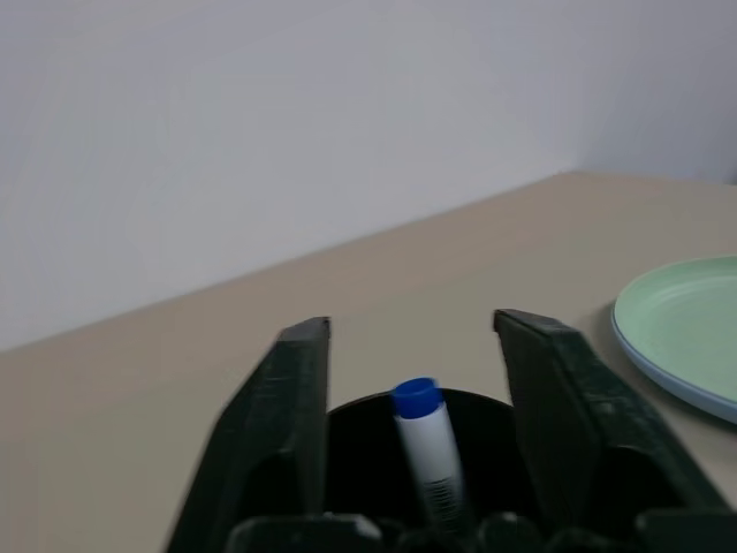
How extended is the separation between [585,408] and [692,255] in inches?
19.27

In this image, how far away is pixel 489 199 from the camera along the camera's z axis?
2.407ft

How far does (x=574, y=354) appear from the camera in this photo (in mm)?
74

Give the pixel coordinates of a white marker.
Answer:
(428, 445)

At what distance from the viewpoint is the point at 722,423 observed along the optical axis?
0.253 metres

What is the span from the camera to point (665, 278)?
0.385 metres

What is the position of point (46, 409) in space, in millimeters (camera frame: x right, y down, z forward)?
(-265, 108, 368)

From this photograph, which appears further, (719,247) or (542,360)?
(719,247)

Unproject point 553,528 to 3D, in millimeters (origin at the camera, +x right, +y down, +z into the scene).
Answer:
(31, 42, 76)

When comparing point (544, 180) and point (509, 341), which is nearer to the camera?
point (509, 341)

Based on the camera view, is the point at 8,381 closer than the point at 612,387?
No

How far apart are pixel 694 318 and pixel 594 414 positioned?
349 millimetres

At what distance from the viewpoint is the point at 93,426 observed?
13.27 inches

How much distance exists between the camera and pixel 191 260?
0.571 m

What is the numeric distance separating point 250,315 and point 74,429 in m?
0.184

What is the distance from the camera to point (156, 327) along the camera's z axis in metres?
0.475

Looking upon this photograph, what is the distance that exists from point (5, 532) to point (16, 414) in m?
0.139

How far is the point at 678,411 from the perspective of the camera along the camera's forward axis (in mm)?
265
